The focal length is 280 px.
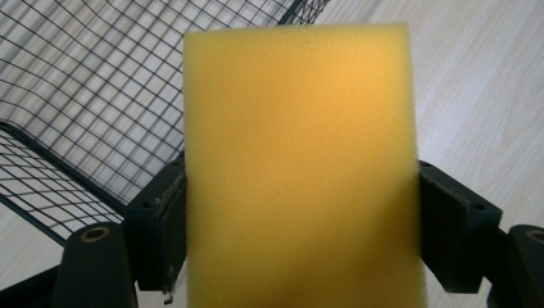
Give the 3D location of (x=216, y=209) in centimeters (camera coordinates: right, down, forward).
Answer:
(-1.6, 1.6, 8.1)

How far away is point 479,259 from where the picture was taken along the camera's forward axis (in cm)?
6.8

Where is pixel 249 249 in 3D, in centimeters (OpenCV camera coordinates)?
(-0.6, 2.7, 8.0)

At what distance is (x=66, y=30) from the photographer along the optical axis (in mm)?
220

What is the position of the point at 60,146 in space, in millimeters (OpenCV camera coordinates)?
(-160, -6, 210)

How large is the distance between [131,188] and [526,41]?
34.0 cm

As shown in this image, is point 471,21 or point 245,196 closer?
point 245,196

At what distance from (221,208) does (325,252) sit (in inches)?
1.27

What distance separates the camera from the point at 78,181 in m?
0.207

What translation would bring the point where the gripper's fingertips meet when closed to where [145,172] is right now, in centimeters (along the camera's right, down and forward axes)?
(-10.5, 0.6, 9.6)

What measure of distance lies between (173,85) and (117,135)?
58mm

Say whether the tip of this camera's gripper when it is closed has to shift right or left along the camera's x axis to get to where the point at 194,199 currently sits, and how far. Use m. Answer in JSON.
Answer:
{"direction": "left", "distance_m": 0.032}

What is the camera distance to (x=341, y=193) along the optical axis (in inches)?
3.13

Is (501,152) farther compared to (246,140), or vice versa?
(501,152)

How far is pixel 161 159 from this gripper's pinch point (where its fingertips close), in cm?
13.5

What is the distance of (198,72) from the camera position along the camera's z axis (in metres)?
0.081

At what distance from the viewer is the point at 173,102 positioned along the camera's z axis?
0.711 ft

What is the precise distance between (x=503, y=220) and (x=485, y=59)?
0.130 m

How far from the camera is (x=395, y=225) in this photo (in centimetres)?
8.0

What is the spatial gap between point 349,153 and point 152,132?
0.578ft

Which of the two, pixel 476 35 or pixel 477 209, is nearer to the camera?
pixel 477 209

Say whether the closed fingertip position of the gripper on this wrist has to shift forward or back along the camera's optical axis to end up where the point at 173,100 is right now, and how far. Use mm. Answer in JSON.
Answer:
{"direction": "forward", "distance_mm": 103}

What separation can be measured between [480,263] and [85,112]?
0.825 ft

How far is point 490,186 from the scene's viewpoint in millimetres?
217

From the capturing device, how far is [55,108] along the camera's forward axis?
0.700ft
